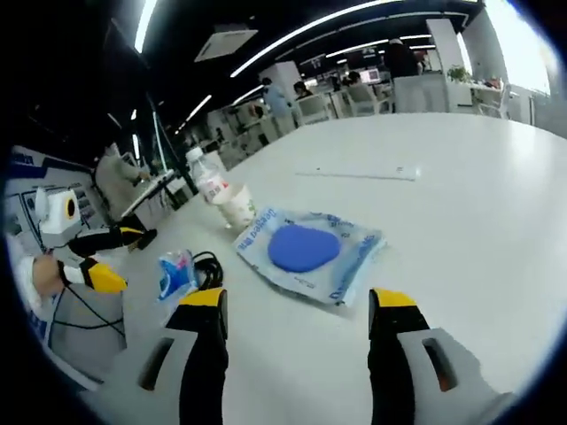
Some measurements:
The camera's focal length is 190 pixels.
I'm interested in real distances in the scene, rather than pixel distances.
need distance the spot at [228, 205] to the spot at [424, 220]
Use a full sentence.
Answer:
The direct distance between the spot at [228, 205] and the spot at [424, 220] works out to 11.6 in.
camera to the spot at [181, 121] distance pls
Use a full sentence.
Answer:
The distance between the camera and the spot at [181, 121] comes out to 168.3 in.
what depth is the spot at [362, 90] at
Tell me briefly.
Answer:
The depth of the spot at [362, 90] is 85.7 in.
I need to know: is the spot at [223, 260] over 8.1 in from the camera? Reply YES or NO.
Answer:
YES
Using depth, how far is the spot at [230, 279] from the spot at [223, 260]? Use a full sentence.
Answer:
The Euclidean distance from the spot at [230, 279] to the spot at [223, 260] measures 2.1 in.
Is the distance from the camera to the spot at [230, 279] smaller than the distance from the camera to the spot at [316, 188]? Reply YES or NO.
Answer:
YES
So how far away from us is the spot at [424, 220] in this picture? Use a full sentence.
Answer:
The spot at [424, 220] appears at a camera distance of 8.3 in.
